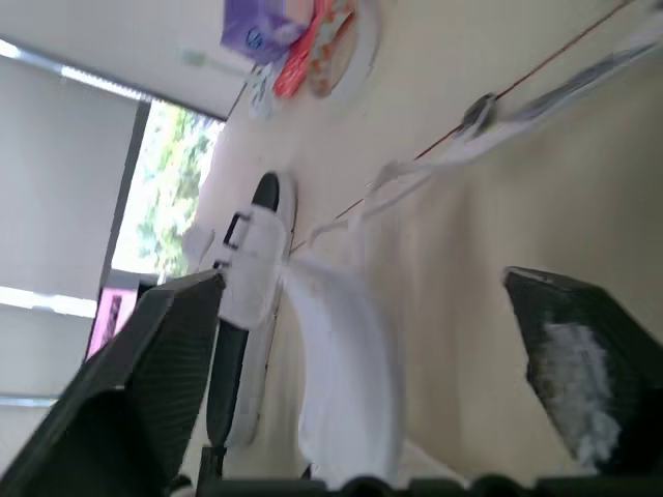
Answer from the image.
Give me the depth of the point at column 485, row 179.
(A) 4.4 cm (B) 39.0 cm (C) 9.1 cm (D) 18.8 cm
D
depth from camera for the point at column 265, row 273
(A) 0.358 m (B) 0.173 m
A
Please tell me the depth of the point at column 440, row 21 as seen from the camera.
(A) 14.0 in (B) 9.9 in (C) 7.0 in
B
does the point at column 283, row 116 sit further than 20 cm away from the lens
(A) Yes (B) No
A
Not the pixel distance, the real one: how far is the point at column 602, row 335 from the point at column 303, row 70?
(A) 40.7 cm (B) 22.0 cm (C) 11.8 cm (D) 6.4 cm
A
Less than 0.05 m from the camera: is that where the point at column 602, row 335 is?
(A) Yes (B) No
B
